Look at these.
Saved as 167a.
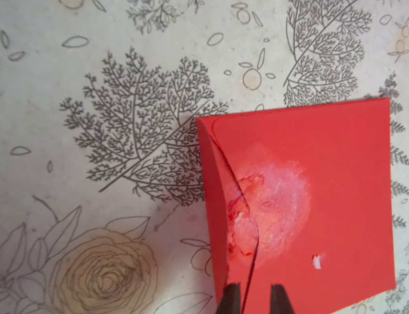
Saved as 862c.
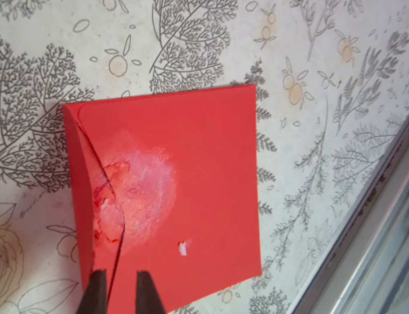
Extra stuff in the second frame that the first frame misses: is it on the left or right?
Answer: right
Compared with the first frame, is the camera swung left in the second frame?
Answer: no
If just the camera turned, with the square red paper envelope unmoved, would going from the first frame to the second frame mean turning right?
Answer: yes
